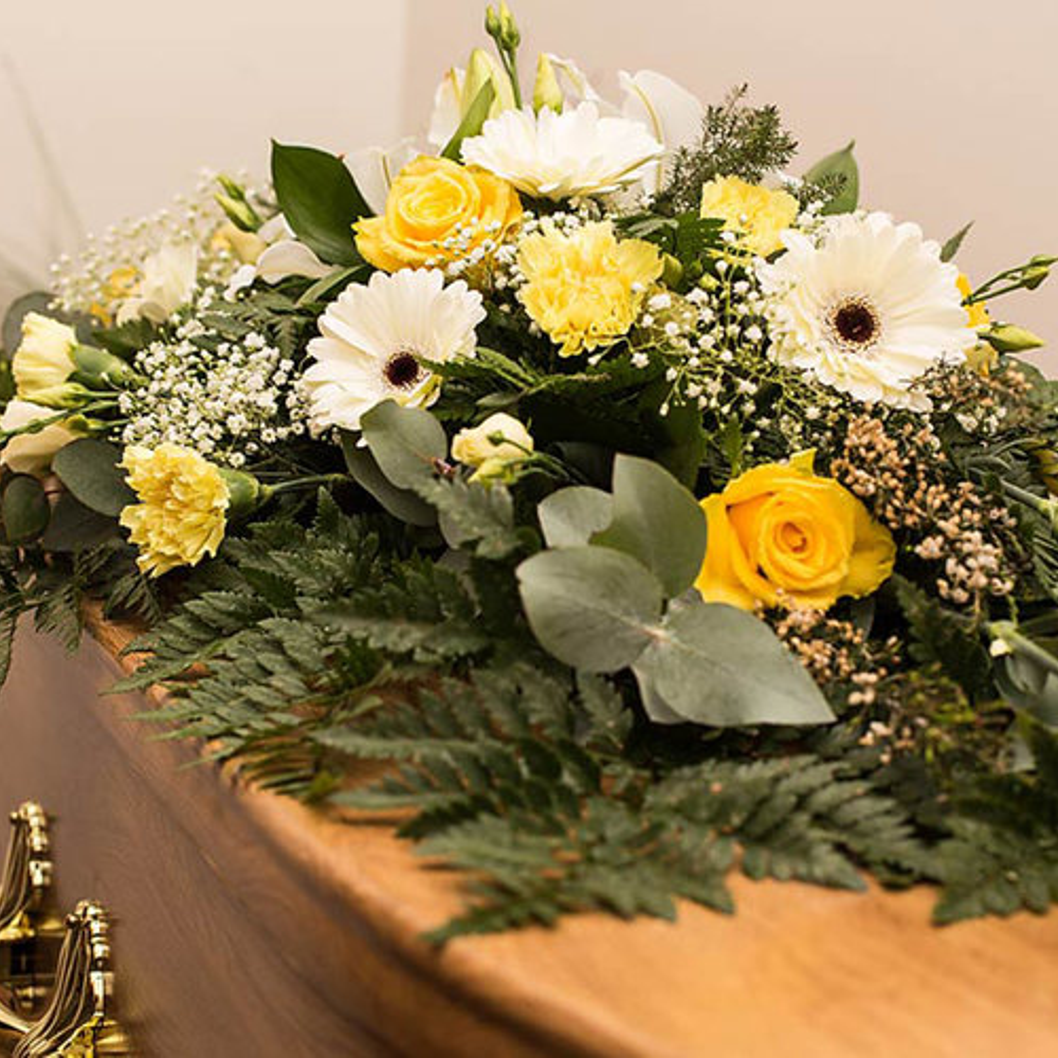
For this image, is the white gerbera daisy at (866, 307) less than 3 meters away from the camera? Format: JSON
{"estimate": true}

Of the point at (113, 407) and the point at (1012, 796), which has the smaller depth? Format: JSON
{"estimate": "point at (1012, 796)"}

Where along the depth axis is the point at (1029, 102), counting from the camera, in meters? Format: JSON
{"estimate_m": 1.52}

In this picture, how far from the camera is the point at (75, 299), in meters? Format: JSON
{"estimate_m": 1.55}

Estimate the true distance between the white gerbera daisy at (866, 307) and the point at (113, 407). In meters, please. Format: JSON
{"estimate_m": 0.40}

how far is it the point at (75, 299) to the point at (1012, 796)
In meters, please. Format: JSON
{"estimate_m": 0.81}

